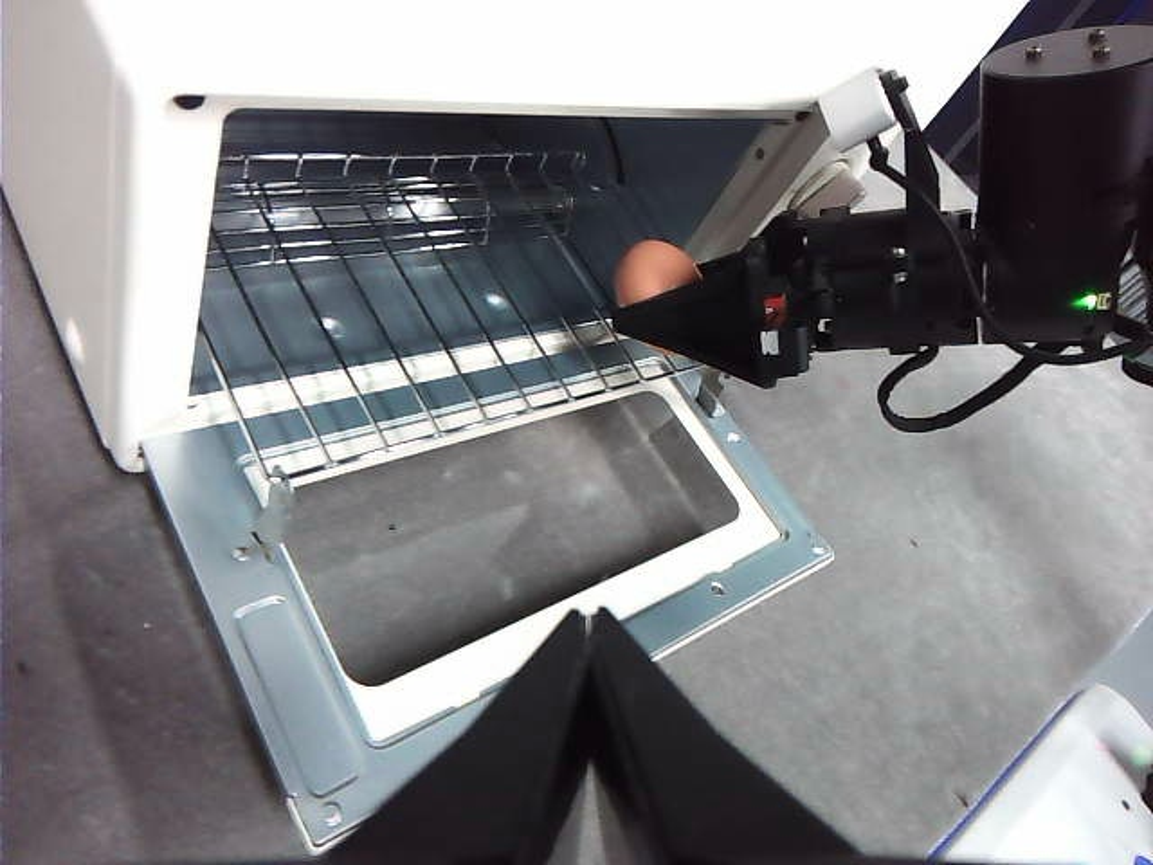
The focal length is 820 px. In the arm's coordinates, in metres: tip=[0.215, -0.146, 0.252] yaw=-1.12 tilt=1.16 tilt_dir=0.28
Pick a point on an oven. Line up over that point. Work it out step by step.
Oven: pixel (107, 217)
Spot straight below the gripper: below the picture
Offset right in the picture: about -0.121 m
Offset up in the picture: about 0.140 m
Picture right, in the arm's axes = (cos(yaw), sin(yaw)) = (cos(-1.12), sin(-1.12)) = (0.436, -0.900)
Picture up, in the arm's axes = (-sin(yaw), cos(yaw)) = (0.900, 0.436)
Move = offset right * picture right + offset up * picture up = -0.121 * (0.436, -0.900) + 0.140 * (0.900, 0.436) = (0.073, 0.170) m
New position = tip + move = (0.215, -0.146) + (0.073, 0.170) = (0.288, 0.024) m
Distance to move = sqrt(0.073^2 + 0.170^2) = 0.185 m
Lined up before the move (within 0.02 m)? 0.185 >= 0.02, so no
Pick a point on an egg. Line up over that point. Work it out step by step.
Egg: pixel (653, 274)
Spot straight below the gripper: below the picture
Offset right in the picture: about 0.073 m
Offset up in the picture: about 0.269 m
Picture right, in the arm's axes = (cos(yaw), sin(yaw)) = (cos(-1.12), sin(-1.12)) = (0.436, -0.900)
Picture up, in the arm's axes = (-sin(yaw), cos(yaw)) = (0.900, 0.436)
Move = offset right * picture right + offset up * picture up = 0.073 * (0.436, -0.900) + 0.269 * (0.900, 0.436) = (0.274, 0.052) m
New position = tip + move = (0.215, -0.146) + (0.274, 0.052) = (0.489, -0.094) m
Distance to move = sqrt(0.274^2 + 0.052^2) = 0.279 m
Lined up before the move (within 0.02 m)? 0.279 >= 0.02, so no
